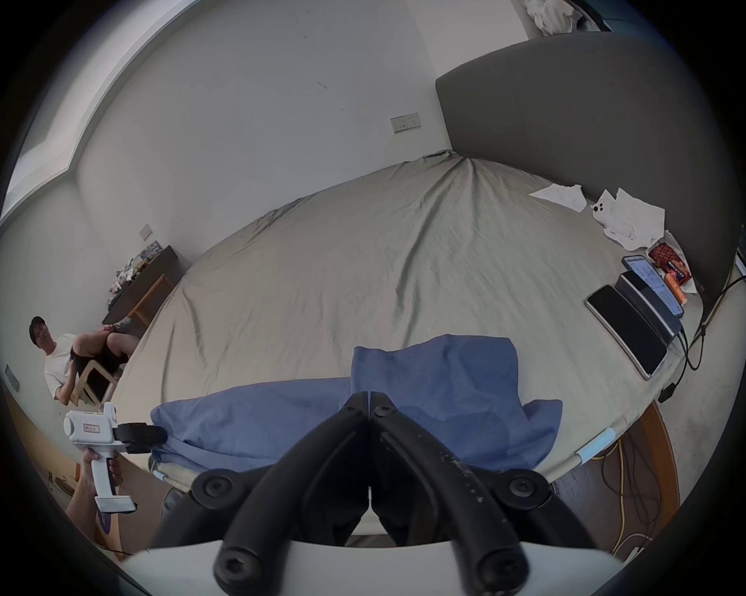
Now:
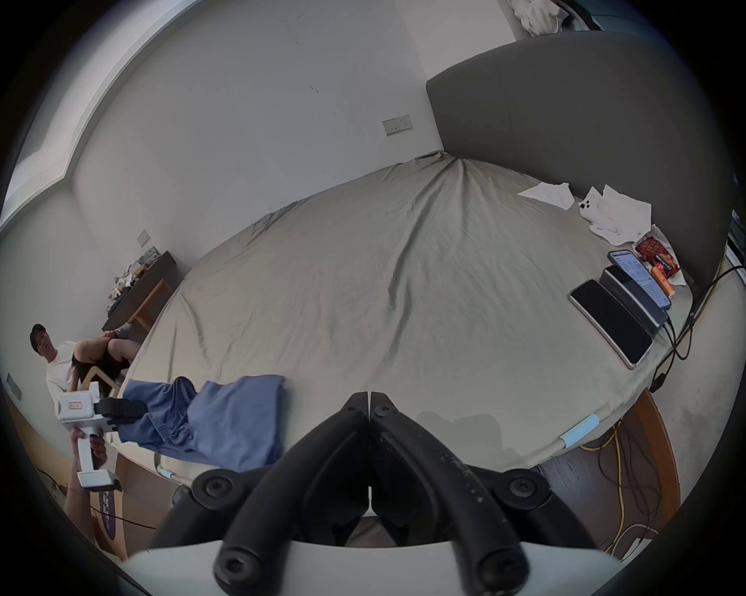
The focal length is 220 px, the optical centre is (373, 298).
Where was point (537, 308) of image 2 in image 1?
[554, 313]
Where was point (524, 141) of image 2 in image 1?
[535, 142]
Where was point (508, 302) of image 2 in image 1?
[523, 306]
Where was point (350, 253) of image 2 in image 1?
[356, 251]
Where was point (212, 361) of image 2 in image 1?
[208, 360]
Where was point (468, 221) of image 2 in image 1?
[479, 221]
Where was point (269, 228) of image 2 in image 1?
[272, 224]
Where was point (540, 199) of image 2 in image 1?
[552, 200]
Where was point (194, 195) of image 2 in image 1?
[198, 190]
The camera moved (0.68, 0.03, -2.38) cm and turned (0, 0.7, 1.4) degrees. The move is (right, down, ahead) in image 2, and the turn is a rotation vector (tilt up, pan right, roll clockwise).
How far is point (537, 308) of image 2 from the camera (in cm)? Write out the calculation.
In image 1: (554, 313)
Lens distortion: too large to triangulate
Estimated depth ≈ 26.3 cm
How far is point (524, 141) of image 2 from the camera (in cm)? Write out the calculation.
In image 1: (535, 142)
Lens distortion: too large to triangulate
Estimated depth ≈ 50.4 cm
